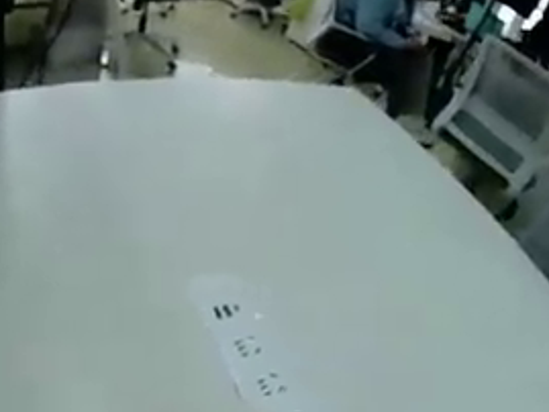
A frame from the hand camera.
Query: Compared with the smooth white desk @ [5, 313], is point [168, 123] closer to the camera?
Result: No
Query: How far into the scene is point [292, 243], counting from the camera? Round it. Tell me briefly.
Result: 20 in or so.
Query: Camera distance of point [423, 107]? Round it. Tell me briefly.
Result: About 93 in from the camera.
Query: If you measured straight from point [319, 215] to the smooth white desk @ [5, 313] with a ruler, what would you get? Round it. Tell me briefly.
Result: Looks like 15 in.
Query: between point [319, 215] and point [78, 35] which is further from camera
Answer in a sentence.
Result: Point [78, 35], it's more distant.
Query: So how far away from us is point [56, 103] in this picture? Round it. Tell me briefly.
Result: 23 in, roughly.
